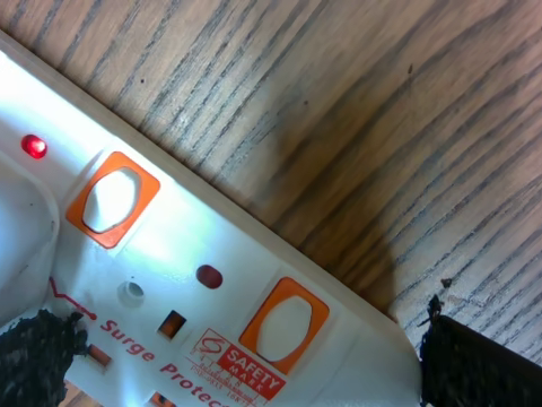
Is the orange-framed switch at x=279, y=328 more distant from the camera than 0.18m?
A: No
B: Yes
A
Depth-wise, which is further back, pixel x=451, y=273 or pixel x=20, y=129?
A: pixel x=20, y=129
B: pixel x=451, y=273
B
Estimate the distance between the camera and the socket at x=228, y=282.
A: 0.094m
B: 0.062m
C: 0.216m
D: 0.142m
A
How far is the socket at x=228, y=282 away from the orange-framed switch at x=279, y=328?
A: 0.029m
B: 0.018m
B
